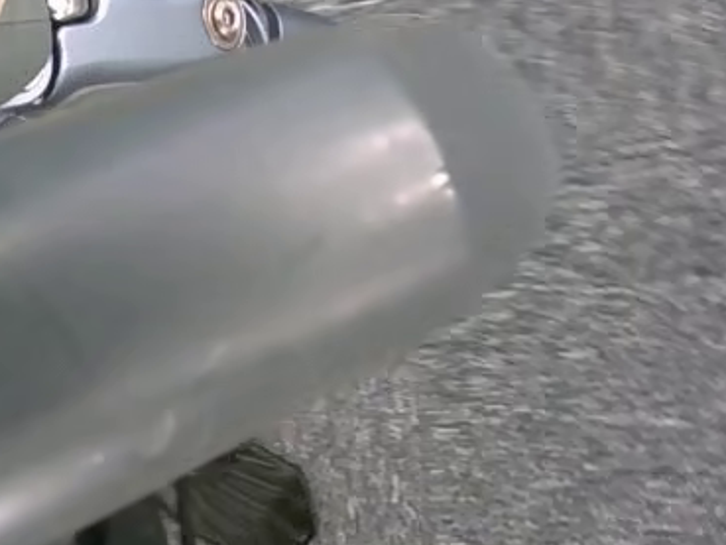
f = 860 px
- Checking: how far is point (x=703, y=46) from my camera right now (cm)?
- I'd say 57.4 cm.
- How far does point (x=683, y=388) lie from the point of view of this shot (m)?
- I'd say 0.616 m.
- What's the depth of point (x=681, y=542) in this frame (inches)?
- Its depth is about 25.1 in.
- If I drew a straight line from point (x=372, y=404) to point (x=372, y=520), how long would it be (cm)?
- Close to 9.6 cm.
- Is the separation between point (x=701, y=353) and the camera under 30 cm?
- No.
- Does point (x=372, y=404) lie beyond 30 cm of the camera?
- Yes.
